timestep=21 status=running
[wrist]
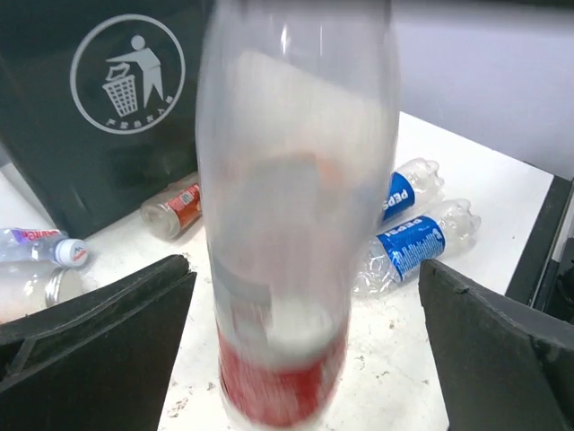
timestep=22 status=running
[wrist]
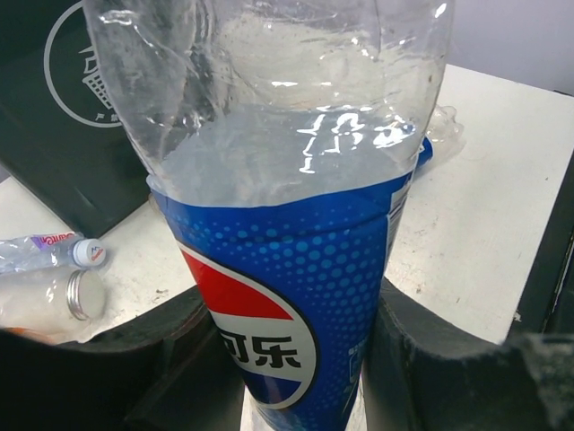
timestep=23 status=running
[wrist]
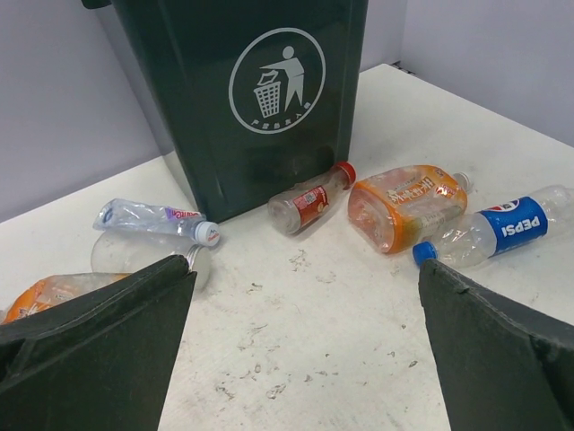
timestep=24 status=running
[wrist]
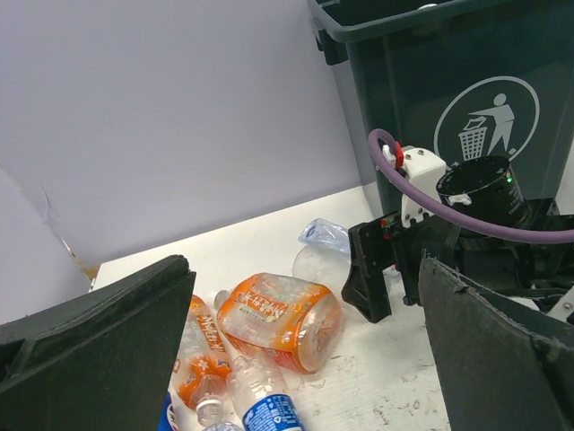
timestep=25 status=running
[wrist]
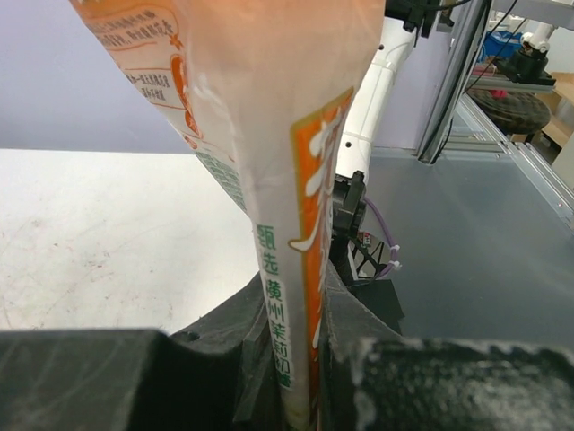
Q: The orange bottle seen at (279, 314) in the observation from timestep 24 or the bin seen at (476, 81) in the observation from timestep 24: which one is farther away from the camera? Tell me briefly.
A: Looks like the orange bottle.
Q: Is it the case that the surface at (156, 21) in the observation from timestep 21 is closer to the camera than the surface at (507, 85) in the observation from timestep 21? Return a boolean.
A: True
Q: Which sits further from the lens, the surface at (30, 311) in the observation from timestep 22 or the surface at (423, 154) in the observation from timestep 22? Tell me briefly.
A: The surface at (423, 154) in the observation from timestep 22.
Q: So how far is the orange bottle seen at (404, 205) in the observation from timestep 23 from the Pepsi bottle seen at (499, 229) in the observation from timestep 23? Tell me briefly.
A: 11.8 cm or so.
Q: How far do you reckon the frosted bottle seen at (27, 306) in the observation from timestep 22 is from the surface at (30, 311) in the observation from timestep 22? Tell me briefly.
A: Just about 0.5 cm.
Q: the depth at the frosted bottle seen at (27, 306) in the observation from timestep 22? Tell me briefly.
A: Maybe 40.2 cm.
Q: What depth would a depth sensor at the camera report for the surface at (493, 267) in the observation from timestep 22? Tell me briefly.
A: Estimated at 42.3 cm.
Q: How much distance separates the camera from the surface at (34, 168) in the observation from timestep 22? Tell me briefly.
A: Its depth is about 40.4 cm.
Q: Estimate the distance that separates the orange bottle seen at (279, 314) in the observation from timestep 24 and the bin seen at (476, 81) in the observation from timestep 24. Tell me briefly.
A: I get 35.0 cm.
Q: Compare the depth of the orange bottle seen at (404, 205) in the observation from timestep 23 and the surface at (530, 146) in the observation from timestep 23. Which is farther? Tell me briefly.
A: the surface at (530, 146) in the observation from timestep 23
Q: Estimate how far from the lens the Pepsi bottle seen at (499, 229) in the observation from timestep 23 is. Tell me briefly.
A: 45.6 cm, roughly.
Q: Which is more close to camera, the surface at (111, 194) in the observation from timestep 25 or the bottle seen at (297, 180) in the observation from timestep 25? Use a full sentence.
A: That would be the bottle seen at (297, 180) in the observation from timestep 25.
